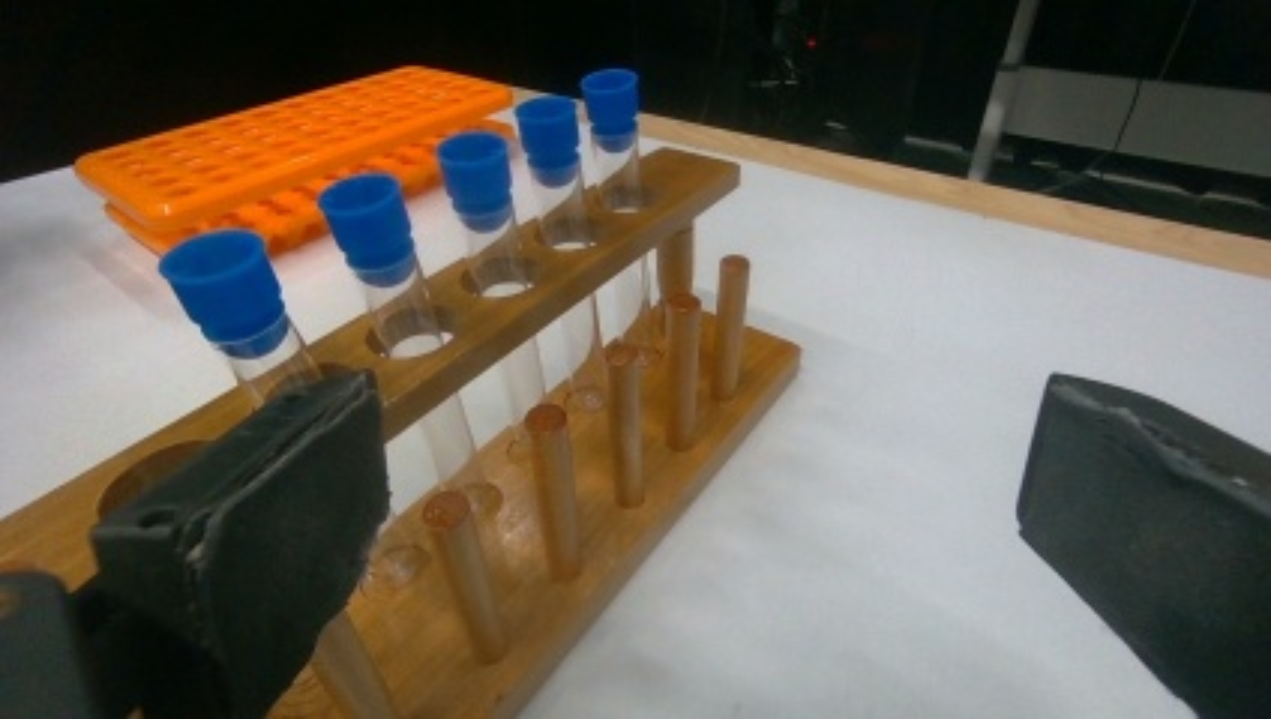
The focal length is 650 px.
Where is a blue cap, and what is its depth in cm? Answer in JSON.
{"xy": [217, 271], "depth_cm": 11.4}
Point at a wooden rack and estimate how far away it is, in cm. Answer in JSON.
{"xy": [442, 684], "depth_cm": 16.3}
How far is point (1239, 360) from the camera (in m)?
0.268
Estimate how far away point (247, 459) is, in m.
0.062
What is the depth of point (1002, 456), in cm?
23.2
